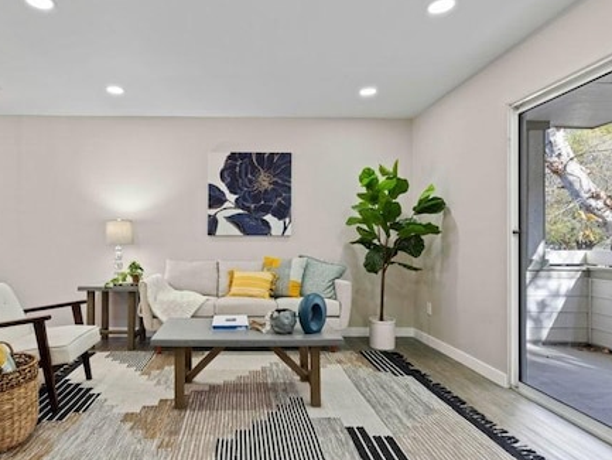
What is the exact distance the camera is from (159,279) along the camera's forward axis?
4104mm

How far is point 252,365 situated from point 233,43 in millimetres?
2637

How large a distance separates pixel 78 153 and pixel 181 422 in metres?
3.58

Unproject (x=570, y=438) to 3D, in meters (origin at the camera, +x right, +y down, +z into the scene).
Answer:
(1.47, 1.18, 2.52)

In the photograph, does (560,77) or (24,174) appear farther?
(24,174)

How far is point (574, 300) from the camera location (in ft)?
10.9

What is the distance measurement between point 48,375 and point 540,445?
2897 mm

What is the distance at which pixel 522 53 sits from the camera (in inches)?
129

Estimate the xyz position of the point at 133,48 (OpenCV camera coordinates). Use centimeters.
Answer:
(-133, -138, 303)

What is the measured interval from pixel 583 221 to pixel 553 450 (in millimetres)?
1513

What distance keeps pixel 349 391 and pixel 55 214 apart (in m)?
3.82

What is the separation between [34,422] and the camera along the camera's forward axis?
2.10 metres

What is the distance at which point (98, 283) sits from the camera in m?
4.55

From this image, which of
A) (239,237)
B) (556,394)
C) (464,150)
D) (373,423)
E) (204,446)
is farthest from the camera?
(239,237)

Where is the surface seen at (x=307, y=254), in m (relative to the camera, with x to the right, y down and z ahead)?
(-0.01, 0.29, 4.93)

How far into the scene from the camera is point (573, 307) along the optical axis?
3.34 m

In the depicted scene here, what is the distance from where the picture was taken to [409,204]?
16.8 ft

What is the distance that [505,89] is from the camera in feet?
11.3

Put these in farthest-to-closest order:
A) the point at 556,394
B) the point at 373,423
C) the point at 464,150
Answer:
the point at 464,150
the point at 556,394
the point at 373,423

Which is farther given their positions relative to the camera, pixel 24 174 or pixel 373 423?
pixel 24 174

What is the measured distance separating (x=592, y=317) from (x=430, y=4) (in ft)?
8.12

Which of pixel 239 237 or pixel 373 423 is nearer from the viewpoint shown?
pixel 373 423

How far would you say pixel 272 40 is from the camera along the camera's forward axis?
3023mm
